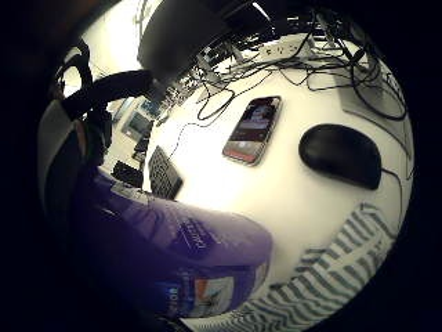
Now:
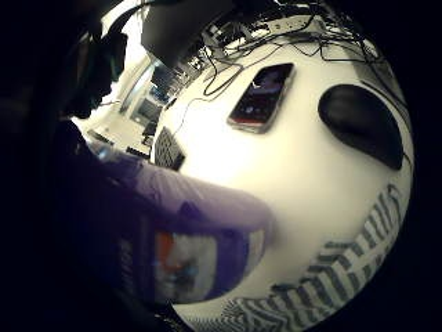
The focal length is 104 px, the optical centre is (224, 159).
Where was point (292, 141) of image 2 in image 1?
[277, 174]
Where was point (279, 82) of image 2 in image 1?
[267, 118]
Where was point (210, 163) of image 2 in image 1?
[208, 190]
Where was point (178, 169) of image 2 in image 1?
[177, 194]
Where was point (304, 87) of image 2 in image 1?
[290, 122]
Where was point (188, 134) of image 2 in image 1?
[184, 159]
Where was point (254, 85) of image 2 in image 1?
[245, 119]
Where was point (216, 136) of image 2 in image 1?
[212, 164]
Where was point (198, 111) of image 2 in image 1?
[192, 136]
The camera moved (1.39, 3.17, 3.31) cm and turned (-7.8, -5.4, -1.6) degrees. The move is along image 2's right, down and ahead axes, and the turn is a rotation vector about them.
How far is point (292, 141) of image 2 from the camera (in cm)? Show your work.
In image 1: (277, 174)
Lens distortion: too large to triangulate
Estimated depth ≈ 13.0 cm
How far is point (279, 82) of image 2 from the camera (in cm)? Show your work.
In image 1: (267, 118)
Lens distortion: too large to triangulate
Estimated depth ≈ 15.5 cm
